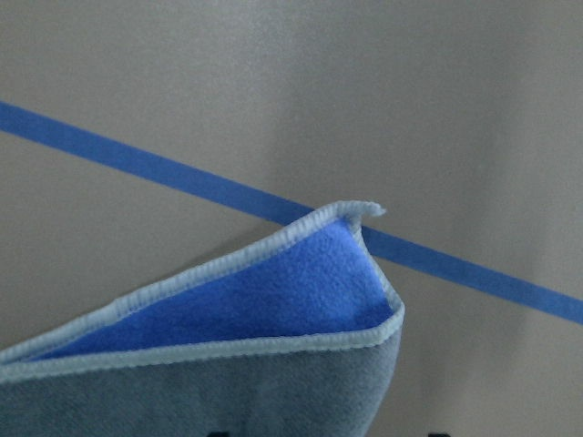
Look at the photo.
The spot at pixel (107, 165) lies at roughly 6 in from the camera.
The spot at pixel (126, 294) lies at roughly 6 in from the camera.
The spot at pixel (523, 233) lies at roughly 7 in from the camera.
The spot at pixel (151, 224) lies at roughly 6 in from the camera.
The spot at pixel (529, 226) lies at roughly 7 in from the camera.
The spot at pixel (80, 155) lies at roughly 6 in from the camera.
